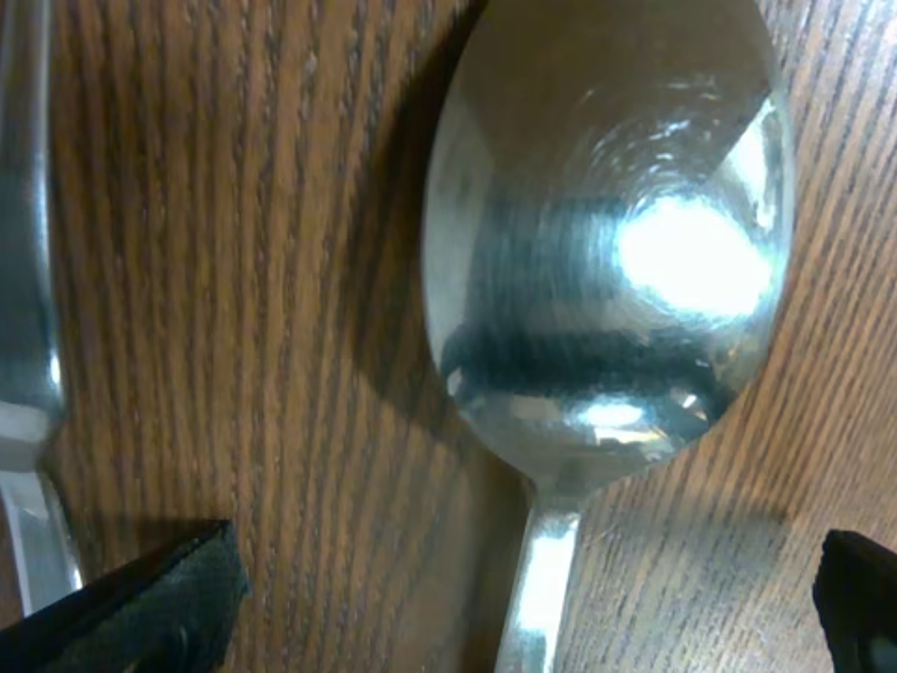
> If someone accidentally deleted half the image and the spoon near (610, 189) survived, which half went, left or right?
[1] left [2] right
1
> If the spoon near (610, 189) is to end up where the handle near (40, 535) is now, must it go left or right in the camera view?
[1] right [2] left
2
> Which way should a virtual pan shift the view, right or left, so that the handle near (40, 535) drifts toward the edge?
[1] right [2] left
1
